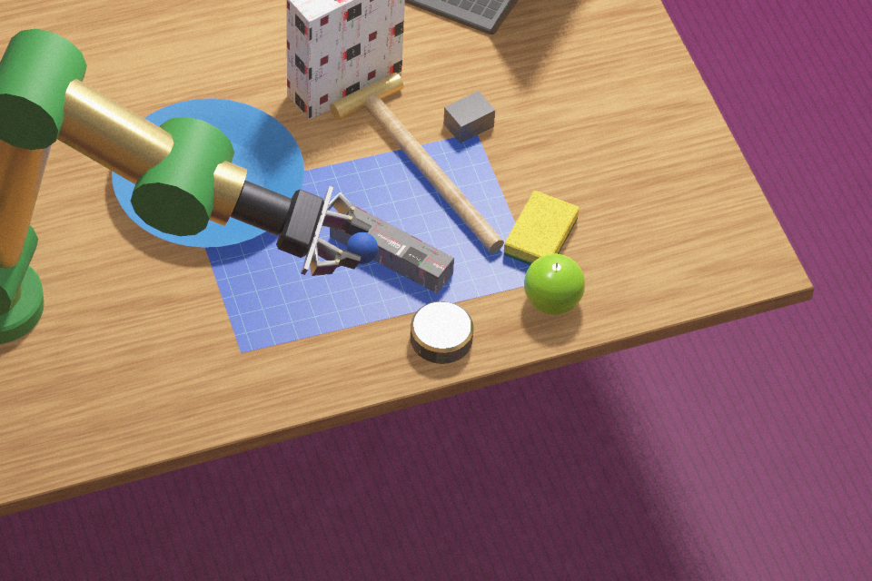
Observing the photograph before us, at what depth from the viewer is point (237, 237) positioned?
391.6 cm

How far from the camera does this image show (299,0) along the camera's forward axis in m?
3.93

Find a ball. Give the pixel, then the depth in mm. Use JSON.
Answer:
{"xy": [362, 247], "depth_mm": 3525}

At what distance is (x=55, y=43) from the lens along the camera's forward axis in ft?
11.30

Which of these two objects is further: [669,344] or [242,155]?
[669,344]

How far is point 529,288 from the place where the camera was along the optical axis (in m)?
3.85

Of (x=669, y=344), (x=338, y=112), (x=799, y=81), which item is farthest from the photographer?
(x=799, y=81)

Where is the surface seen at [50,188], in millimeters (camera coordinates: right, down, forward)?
(-541, -143, 3983)

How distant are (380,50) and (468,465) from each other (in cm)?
87.7

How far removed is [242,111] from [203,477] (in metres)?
0.81

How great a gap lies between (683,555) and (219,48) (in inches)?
44.77

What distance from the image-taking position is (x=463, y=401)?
473.1 cm

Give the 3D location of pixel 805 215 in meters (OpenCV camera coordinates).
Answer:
(0.650, -0.132, 4.997)

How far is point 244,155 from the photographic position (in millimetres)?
4026

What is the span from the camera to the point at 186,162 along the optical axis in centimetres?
345.6

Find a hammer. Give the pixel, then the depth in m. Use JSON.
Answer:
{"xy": [415, 152], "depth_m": 4.014}

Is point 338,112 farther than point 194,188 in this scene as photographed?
Yes

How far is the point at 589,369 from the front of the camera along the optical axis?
15.680 ft

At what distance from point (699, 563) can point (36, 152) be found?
152.0 cm
